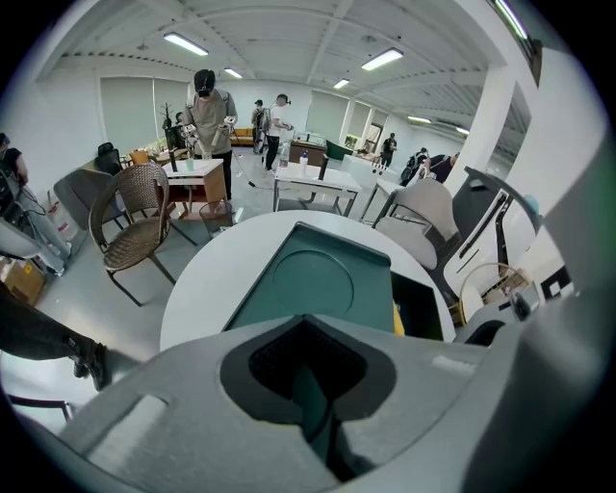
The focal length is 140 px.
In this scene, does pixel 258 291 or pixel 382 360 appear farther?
pixel 258 291

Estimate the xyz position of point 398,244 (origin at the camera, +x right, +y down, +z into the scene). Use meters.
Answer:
(0.541, 0.006, 0.739)

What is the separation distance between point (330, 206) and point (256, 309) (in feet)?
5.220

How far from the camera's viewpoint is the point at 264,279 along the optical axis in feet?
0.439

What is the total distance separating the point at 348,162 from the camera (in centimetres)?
321.7

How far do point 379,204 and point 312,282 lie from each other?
10.166ft

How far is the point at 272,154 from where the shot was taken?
271.2cm

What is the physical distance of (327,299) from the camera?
0.132 meters

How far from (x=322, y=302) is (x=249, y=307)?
0.215ft

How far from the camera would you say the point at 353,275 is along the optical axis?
15.7 cm

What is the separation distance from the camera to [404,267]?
0.974 ft

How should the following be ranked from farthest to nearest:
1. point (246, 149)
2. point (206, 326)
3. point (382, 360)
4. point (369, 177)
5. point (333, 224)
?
1. point (246, 149)
2. point (369, 177)
3. point (333, 224)
4. point (206, 326)
5. point (382, 360)

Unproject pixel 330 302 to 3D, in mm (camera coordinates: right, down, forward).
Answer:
(26, 57, 130)

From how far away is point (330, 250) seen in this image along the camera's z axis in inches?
6.93

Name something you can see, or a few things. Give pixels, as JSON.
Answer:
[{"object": "wicker chair", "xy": [130, 207]}]

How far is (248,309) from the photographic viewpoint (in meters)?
0.111

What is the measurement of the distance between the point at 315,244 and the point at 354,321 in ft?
0.320

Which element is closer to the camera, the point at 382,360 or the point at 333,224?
the point at 382,360
